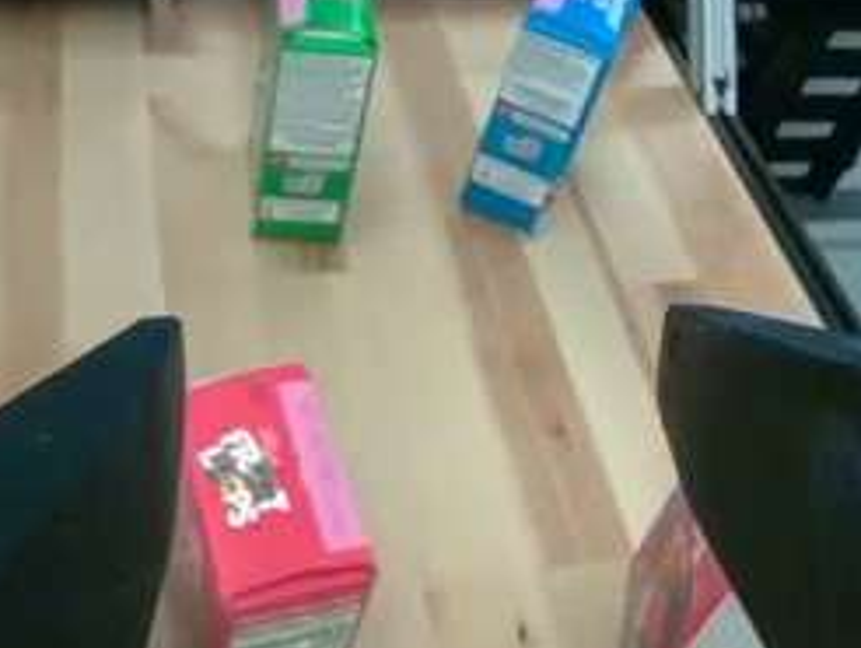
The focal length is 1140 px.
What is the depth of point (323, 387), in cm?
49.7
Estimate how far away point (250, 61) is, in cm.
64.8
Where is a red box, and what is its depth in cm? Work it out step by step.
Position in the image: (278, 558)
Edge pixels: (199, 563), (374, 552)
Size in the image = √((374 - 199)² + (563 - 552)²) = 175 px
True size ≈ 4.7 cm
Distance from the camera = focal length × true size / size in the image = 1140 × 4.7 / 175 = 30.6 cm
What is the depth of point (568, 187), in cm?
61.6
